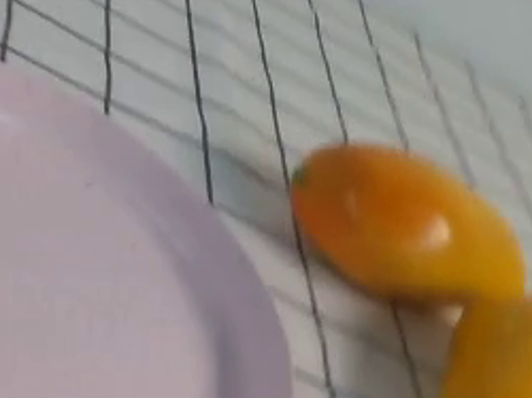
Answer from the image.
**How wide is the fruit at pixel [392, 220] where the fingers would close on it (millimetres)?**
57

